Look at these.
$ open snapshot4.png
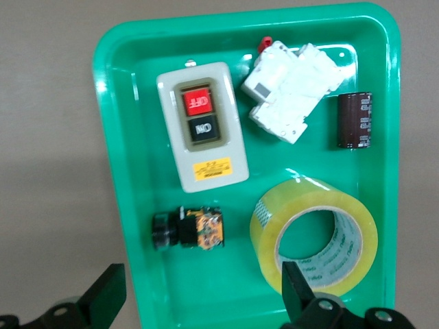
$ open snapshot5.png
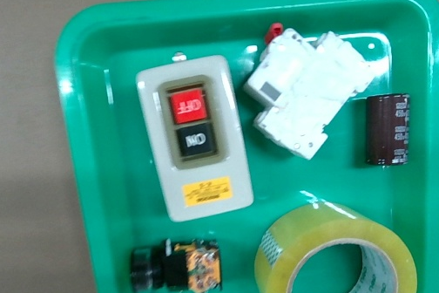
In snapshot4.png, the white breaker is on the right.
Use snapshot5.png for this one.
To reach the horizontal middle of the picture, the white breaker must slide left.
